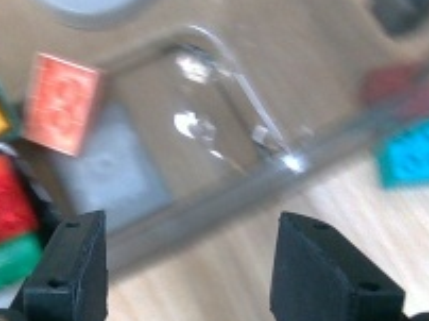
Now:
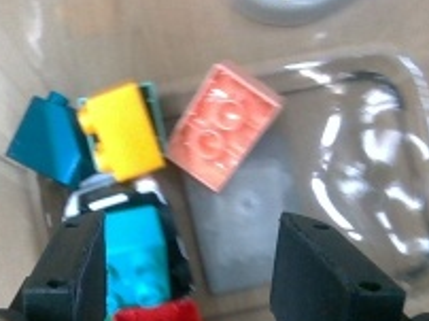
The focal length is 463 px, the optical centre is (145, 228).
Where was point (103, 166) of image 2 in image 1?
out of view
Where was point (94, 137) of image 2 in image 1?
out of view
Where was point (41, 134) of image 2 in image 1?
out of view
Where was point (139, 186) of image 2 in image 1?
out of view
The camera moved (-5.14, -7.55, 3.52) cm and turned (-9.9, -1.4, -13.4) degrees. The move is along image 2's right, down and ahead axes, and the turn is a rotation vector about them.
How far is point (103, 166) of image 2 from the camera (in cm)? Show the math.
Match in image 1: out of view, so can't triangulate
Depth ≈ 17.5 cm
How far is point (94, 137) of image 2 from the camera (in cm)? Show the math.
Match in image 1: out of view, so can't triangulate
Depth ≈ 17.6 cm
